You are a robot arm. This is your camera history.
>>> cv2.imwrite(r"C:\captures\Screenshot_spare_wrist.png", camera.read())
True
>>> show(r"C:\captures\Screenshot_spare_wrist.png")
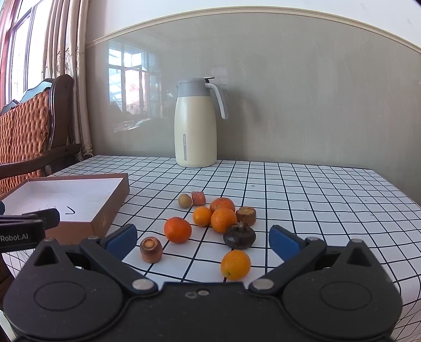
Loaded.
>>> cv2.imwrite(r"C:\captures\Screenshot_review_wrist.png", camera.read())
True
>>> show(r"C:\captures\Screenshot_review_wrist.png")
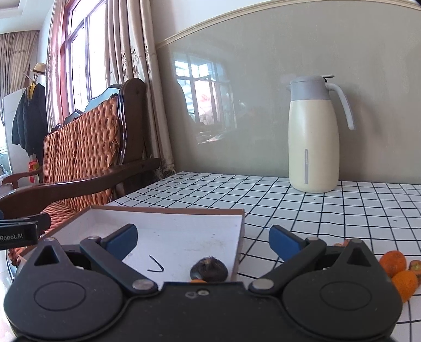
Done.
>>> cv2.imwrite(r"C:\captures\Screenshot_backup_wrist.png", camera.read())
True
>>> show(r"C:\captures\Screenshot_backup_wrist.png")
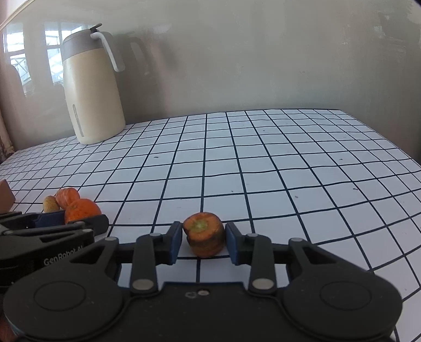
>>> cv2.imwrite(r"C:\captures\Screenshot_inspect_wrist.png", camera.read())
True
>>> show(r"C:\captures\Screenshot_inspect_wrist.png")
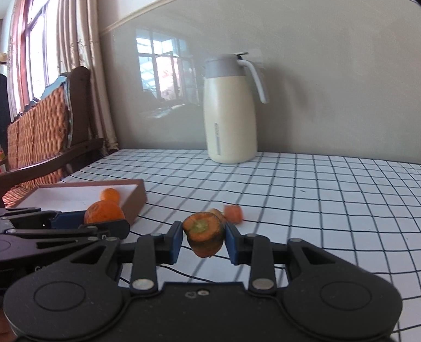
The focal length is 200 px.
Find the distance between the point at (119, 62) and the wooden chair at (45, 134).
It's about 0.519 metres.

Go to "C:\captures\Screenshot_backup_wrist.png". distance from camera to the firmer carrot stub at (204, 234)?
Around 0.133 metres.

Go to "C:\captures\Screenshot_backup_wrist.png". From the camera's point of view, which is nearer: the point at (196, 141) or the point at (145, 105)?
The point at (196, 141) is nearer.

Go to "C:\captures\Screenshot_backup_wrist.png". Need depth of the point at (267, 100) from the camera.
Somewhere near 0.510 metres.

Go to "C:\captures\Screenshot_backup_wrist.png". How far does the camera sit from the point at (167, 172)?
Depth: 0.278 metres.

